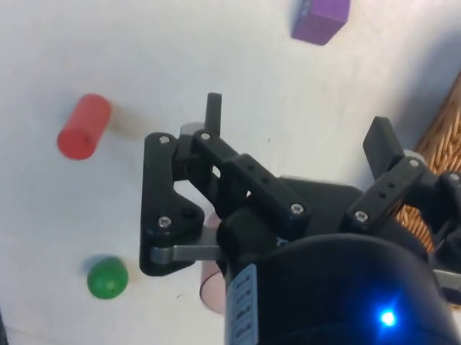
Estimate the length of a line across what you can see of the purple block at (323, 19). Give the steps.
Actual size ~ 3.3 cm
Endpoints: (300, 13), (343, 25)
Size in the image = sqrt((343 - 300)**2 + (25 - 13)**2) = 45 px
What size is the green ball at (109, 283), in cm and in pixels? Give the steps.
Actual size ~ 4.2 cm
Endpoints: (99, 262), (116, 296)
Size in the image = sqrt((116 - 99)**2 + (296 - 262)**2) = 38 px
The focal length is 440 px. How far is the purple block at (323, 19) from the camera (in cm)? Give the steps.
Distance = focal length * actual size / size in the image = 440 * 3.3 / 45 = 32.3 cm
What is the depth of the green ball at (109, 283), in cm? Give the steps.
Distance = focal length * actual size / size in the image = 440 * 4.2 / 38 = 48.6 cm
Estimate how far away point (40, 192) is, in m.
0.444
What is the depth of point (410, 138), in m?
0.415
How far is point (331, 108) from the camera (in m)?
0.394
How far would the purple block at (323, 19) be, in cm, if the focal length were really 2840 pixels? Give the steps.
Distance = focal length * actual size / size in the image = 2840 * 3.3 / 45 = 208.3 cm
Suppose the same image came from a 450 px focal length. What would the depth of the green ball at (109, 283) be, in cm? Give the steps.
Distance = focal length * actual size / size in the image = 450 * 4.2 / 38 = 49.7 cm
